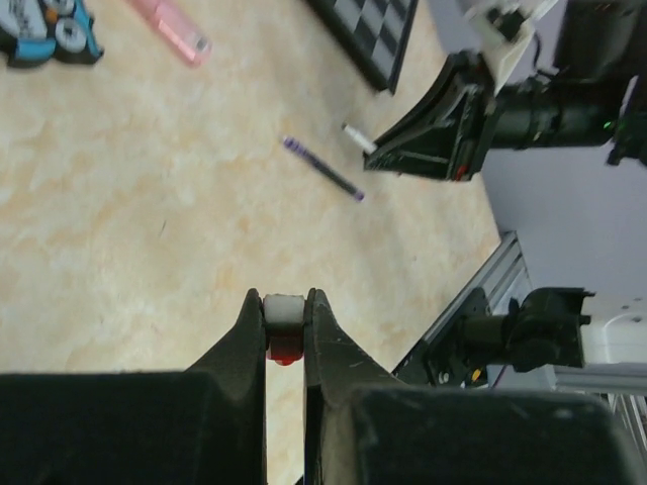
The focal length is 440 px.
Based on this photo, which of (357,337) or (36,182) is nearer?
(36,182)

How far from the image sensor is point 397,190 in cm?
54.2

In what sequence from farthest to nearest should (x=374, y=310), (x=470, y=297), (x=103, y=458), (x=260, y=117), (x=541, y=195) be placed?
(x=541, y=195) > (x=470, y=297) > (x=374, y=310) > (x=260, y=117) > (x=103, y=458)

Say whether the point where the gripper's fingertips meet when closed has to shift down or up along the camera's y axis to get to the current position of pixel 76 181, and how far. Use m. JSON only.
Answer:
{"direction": "up", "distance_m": 0.057}

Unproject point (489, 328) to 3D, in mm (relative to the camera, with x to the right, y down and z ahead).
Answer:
(201, 106, 549)

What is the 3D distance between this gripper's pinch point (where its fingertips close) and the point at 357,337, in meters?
0.303

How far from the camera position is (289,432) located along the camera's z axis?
354 millimetres

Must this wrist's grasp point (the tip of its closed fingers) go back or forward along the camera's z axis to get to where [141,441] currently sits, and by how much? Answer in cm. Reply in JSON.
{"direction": "back", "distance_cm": 11.8}

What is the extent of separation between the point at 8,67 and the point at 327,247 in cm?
28.5

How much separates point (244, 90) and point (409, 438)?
1.238 ft

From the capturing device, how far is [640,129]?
0.350 m

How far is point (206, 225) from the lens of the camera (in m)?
0.324

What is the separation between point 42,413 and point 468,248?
0.679 m

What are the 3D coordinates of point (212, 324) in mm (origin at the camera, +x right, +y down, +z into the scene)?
(-82, 60, 315)

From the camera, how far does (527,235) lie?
0.809m

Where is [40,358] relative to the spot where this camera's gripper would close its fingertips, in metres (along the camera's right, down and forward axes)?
(-0.145, 0.045, 0.080)

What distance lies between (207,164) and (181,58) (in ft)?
0.277

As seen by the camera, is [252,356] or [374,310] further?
[374,310]

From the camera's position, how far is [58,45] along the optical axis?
24.3cm

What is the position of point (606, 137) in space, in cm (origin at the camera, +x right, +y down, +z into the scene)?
(23.8, -8.9, 38.5)

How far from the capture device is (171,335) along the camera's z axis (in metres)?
0.289

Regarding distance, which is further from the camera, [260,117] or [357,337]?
[357,337]

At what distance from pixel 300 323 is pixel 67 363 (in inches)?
7.45

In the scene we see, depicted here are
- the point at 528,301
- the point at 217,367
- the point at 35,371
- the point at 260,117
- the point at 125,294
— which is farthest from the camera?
the point at 528,301

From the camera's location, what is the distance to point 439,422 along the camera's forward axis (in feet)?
0.109

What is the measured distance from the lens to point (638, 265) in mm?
727

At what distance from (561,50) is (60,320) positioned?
418 millimetres
